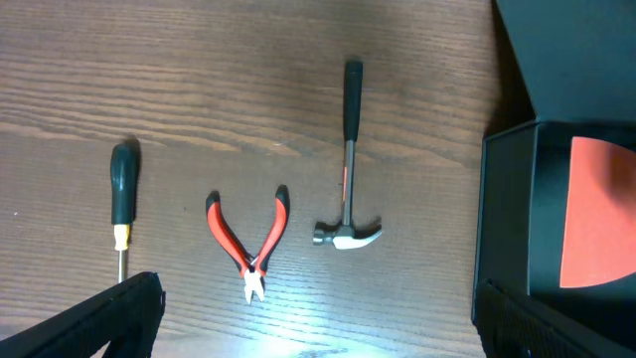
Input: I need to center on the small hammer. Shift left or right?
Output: Right
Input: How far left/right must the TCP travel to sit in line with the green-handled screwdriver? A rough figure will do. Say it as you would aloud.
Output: Left: eighteen centimetres
